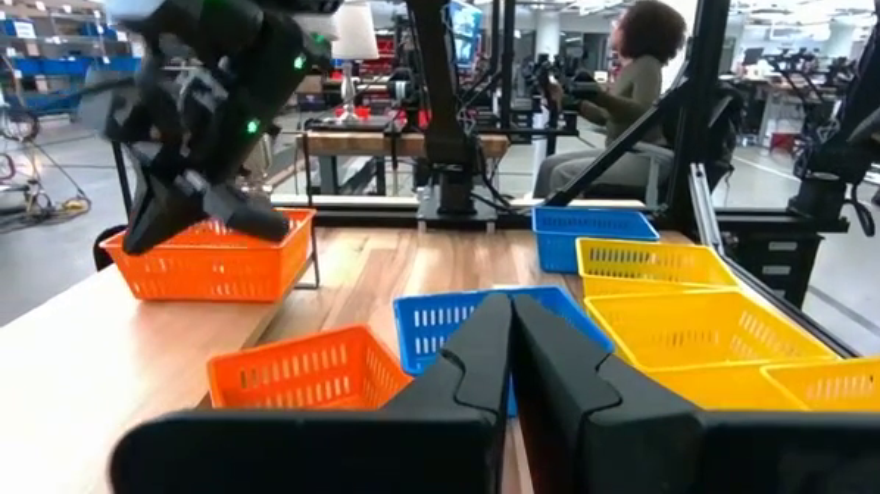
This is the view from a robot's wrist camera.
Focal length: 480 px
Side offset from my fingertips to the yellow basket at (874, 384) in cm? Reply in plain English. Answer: About 29 centimetres right, I think.
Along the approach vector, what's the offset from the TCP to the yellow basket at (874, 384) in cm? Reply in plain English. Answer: Close to 20 centimetres.
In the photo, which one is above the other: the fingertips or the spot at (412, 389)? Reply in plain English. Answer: In the photo, the fingertips are above the spot at (412, 389).
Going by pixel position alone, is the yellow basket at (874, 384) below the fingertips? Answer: Yes.
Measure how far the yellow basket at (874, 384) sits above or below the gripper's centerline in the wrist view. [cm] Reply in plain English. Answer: I'd say 17 centimetres down.
